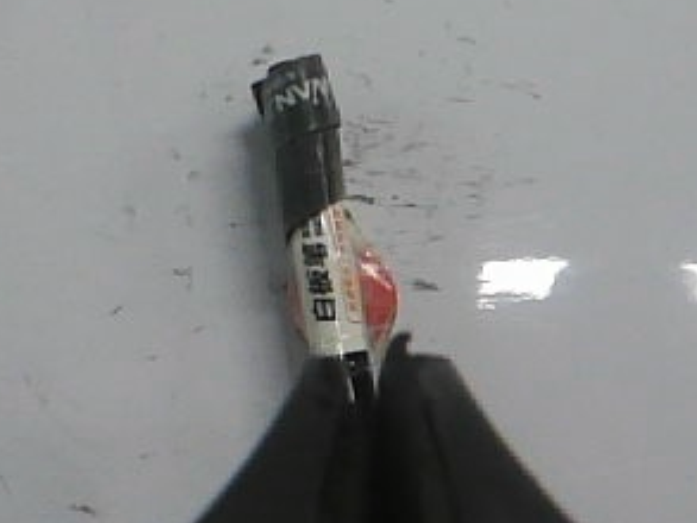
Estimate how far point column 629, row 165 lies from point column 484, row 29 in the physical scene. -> It comes to 5.8 centimeters.
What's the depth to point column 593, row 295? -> The camera is 32.9 centimeters from point column 593, row 295.
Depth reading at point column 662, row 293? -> The camera is 32.8 centimeters from point column 662, row 293.
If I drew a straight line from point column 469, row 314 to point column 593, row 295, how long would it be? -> That's roughly 3.5 centimeters.
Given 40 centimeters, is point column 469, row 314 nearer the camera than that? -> yep
